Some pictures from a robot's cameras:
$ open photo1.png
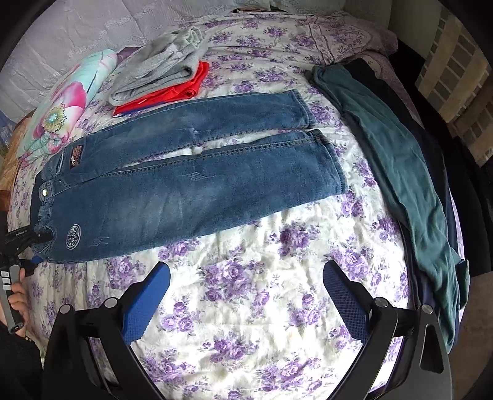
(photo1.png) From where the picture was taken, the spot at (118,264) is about 23.0 cm away.
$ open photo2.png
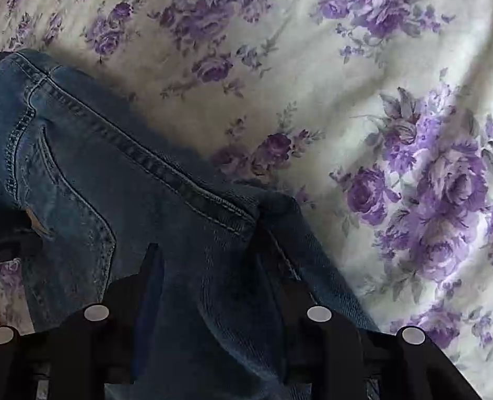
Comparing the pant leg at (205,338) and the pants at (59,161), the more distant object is the pants.
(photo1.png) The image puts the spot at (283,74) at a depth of 37.2 cm.
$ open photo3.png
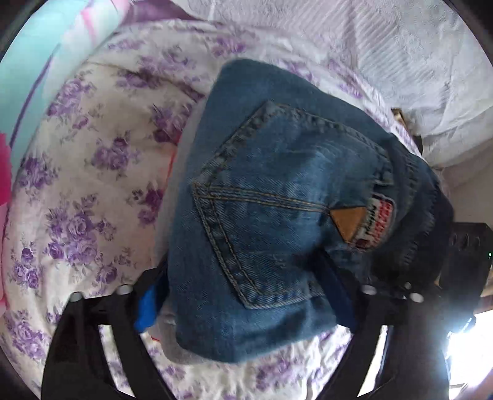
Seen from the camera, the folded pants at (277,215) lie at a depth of 9.9 cm.
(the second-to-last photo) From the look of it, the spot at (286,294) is 9.2 cm from the camera.
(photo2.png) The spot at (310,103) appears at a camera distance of 13.1 cm.
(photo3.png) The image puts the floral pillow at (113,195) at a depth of 14.9 cm.
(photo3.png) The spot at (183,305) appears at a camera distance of 8.9 cm.
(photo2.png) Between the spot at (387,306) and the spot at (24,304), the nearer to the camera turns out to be the spot at (387,306).
